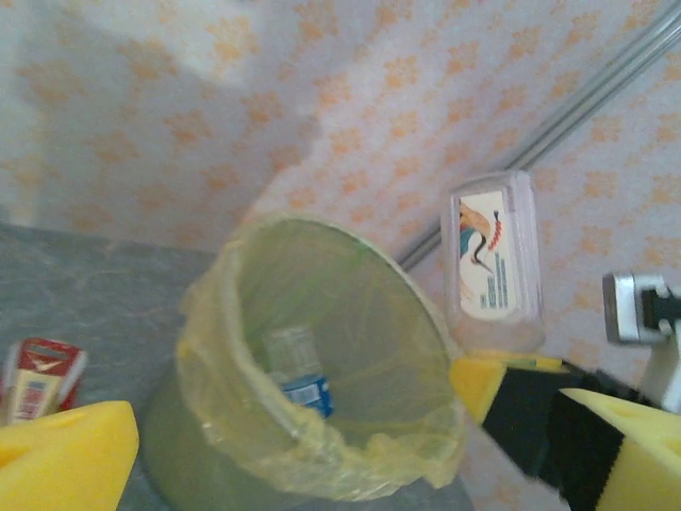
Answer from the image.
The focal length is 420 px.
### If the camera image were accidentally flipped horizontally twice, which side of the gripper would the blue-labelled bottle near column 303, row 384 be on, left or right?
left

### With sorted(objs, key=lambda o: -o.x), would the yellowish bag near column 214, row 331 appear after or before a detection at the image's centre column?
after

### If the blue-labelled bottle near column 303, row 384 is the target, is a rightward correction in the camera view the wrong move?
yes

